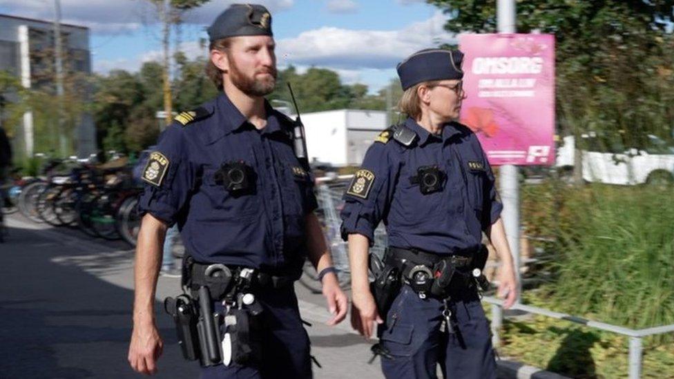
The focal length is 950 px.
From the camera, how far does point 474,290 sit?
165 inches

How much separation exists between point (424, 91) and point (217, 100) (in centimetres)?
106

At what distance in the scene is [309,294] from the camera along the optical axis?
990 cm

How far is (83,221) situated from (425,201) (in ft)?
40.1

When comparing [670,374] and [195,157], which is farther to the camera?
[670,374]

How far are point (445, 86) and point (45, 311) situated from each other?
19.7ft

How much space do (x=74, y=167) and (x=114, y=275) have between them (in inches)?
258

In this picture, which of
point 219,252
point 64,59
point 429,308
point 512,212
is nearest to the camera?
point 219,252

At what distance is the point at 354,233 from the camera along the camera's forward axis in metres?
4.13

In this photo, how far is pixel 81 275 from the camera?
37.8 ft

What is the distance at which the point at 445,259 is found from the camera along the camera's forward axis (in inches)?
161

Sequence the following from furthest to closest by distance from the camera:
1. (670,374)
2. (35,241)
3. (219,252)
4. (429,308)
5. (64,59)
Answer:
(64,59) → (35,241) → (670,374) → (429,308) → (219,252)

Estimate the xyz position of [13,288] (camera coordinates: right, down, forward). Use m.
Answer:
(-3.55, 1.08, 10.45)

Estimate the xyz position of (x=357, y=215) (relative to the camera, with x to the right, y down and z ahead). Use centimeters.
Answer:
(9, 11, 416)

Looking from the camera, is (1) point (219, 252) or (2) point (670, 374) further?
(2) point (670, 374)

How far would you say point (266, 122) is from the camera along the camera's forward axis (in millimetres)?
3613

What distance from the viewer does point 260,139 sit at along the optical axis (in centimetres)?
355

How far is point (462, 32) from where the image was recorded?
1017 cm

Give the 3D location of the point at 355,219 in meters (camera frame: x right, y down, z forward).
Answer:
(0.08, 0.13, 4.16)

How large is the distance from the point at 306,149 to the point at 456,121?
912 mm

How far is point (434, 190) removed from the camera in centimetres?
408

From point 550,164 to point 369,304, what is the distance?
3743mm

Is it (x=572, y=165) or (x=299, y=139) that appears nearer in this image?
(x=299, y=139)
